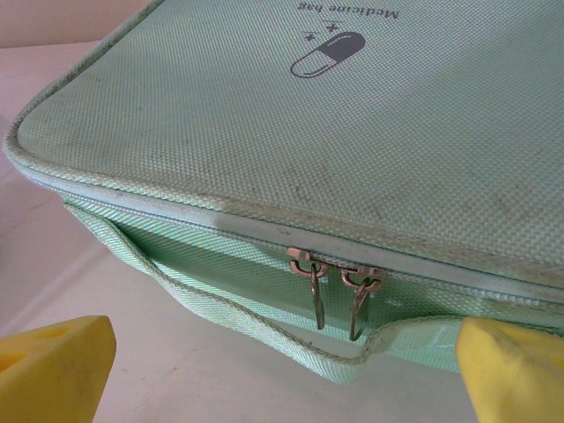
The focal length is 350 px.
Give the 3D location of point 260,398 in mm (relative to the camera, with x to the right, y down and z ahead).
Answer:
(-9, 81, 149)

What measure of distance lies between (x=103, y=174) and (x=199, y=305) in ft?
0.191

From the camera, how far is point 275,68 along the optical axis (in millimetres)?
153

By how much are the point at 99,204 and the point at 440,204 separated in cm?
11.8

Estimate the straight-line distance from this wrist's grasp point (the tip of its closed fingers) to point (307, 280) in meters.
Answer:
0.024

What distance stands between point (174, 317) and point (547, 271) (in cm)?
15.9

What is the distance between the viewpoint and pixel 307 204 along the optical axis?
10.1 centimetres

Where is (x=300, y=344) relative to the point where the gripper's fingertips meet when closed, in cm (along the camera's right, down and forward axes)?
(0.5, 0.6, 0.9)

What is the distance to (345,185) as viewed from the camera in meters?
0.104

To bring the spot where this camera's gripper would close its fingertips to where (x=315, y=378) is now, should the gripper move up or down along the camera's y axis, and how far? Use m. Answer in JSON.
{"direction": "down", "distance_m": 0.039}

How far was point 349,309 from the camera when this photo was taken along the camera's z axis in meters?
0.117

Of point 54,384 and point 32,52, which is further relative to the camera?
point 32,52

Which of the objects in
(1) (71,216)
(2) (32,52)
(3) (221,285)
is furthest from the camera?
(2) (32,52)

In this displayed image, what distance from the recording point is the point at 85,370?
0.269ft

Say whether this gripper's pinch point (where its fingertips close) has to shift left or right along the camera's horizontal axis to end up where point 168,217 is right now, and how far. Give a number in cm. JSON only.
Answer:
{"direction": "left", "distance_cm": 3.8}

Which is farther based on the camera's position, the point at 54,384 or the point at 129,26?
the point at 129,26

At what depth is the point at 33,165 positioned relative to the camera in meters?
0.129

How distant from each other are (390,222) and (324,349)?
0.090m

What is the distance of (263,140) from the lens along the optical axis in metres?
0.122

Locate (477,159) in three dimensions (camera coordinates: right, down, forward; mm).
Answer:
(59, -16, 104)

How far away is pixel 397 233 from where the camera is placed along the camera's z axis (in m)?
0.091

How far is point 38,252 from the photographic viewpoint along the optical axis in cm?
22.2

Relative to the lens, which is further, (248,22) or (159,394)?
(248,22)

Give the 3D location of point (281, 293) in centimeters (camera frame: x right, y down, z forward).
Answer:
(0.0, 3.1, 12.9)

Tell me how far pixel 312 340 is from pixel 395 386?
4.0cm

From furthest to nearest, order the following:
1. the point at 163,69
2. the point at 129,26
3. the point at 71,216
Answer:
the point at 71,216
the point at 129,26
the point at 163,69
